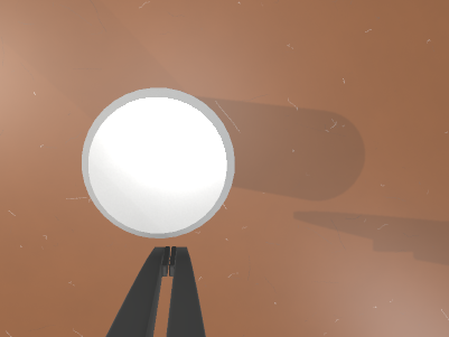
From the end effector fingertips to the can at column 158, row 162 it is 5 cm.
